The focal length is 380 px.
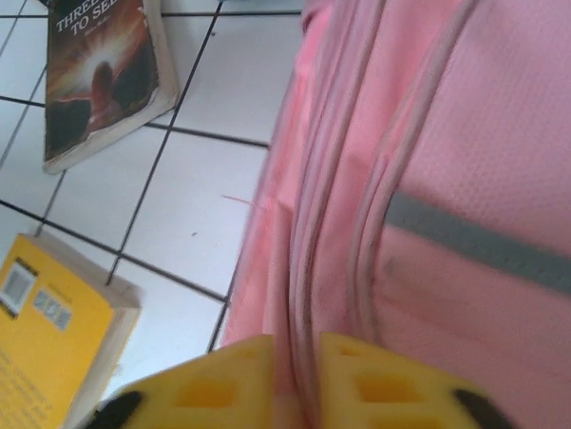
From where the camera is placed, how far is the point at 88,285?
10.02 inches

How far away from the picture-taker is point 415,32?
12.5cm

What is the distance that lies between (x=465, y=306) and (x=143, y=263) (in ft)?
0.707

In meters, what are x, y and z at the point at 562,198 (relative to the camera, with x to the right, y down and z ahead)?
(0.074, -0.004, 0.099)

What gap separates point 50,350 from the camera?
0.829 ft

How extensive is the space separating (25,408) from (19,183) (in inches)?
7.88

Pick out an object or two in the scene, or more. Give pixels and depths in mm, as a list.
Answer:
- bag (460, 144): 111 mm

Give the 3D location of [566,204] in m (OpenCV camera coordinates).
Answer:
(0.075, -0.003, 0.098)

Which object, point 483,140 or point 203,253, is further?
point 203,253

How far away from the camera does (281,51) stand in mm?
259

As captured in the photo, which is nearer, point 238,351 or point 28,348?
point 238,351

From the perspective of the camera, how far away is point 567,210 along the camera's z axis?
9.8cm

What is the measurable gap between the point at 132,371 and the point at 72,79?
10.21 inches

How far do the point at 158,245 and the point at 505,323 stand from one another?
0.217m

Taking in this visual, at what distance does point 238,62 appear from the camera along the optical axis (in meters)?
0.273

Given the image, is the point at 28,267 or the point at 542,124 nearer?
the point at 542,124

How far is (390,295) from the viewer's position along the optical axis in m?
0.116

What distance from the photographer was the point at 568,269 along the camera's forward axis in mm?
97
